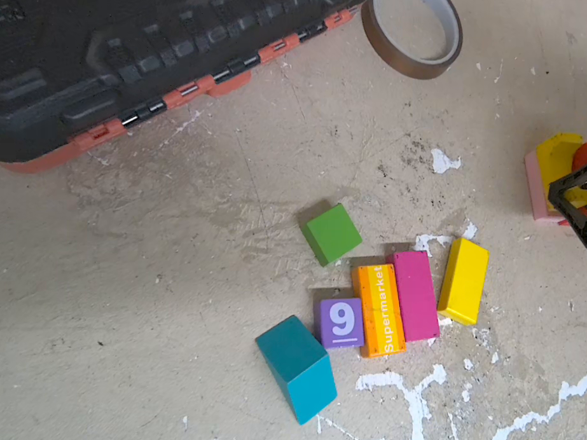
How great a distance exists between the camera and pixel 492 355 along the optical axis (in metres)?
0.311

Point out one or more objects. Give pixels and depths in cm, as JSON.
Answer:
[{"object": "pink block", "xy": [535, 191], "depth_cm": 35.7}, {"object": "green cube", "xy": [332, 234], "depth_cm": 29.2}]

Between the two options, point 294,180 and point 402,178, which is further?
point 402,178

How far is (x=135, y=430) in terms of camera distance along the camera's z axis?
24.9 centimetres

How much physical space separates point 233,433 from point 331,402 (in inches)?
2.38

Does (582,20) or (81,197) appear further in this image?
(582,20)

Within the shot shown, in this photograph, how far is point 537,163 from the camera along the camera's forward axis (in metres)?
0.356

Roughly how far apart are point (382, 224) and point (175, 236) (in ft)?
0.467

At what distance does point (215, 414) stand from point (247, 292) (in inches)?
2.73

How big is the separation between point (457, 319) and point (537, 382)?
0.307ft

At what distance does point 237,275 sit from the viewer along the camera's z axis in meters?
0.285

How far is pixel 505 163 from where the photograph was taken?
368mm

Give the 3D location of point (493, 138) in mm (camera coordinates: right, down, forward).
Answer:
(184, -69, 371)

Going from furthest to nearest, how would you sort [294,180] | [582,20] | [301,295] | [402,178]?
[582,20]
[402,178]
[294,180]
[301,295]

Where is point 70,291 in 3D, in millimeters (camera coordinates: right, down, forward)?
(-117, 38, 263)

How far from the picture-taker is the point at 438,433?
0.284 metres

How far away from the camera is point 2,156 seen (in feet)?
0.796

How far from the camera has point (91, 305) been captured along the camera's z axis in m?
0.263
